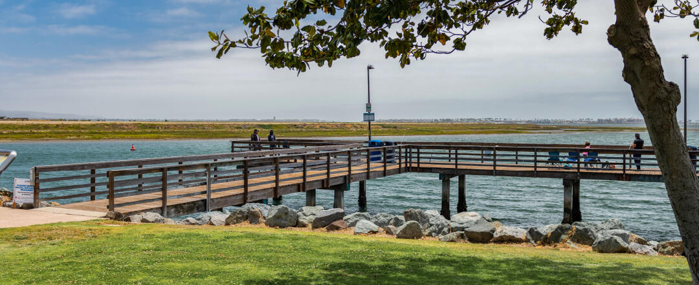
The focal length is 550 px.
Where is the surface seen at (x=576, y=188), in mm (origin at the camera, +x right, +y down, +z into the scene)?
(9540, 1927, 23172)

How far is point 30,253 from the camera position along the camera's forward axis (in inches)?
336

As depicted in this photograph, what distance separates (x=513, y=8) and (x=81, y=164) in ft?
35.9

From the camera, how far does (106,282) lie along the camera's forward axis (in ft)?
22.9

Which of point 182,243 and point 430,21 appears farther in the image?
point 182,243

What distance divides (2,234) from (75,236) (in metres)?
1.40

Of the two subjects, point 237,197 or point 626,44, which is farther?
point 237,197

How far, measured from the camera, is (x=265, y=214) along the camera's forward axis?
19.1 meters

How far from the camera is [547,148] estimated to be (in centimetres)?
2306

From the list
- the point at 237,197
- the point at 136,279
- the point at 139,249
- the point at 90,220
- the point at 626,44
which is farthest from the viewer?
the point at 237,197

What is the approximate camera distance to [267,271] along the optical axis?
7750 millimetres

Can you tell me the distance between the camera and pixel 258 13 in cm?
676

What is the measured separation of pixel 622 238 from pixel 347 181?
32.0 feet

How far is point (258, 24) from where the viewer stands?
22.4ft

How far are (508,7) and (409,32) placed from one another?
3435 mm

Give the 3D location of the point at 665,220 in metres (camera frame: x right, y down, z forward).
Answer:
(13.40, 3.32, 23.42)

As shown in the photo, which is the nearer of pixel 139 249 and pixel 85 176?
pixel 139 249

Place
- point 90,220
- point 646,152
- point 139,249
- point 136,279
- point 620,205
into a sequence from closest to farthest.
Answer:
1. point 136,279
2. point 139,249
3. point 90,220
4. point 646,152
5. point 620,205

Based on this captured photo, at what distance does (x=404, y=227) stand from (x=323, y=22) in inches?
309

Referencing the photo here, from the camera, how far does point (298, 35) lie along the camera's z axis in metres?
7.03

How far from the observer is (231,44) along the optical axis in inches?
265

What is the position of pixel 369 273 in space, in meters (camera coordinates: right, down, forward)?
(0.28, 1.86, 7.88)

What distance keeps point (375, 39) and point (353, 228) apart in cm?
925
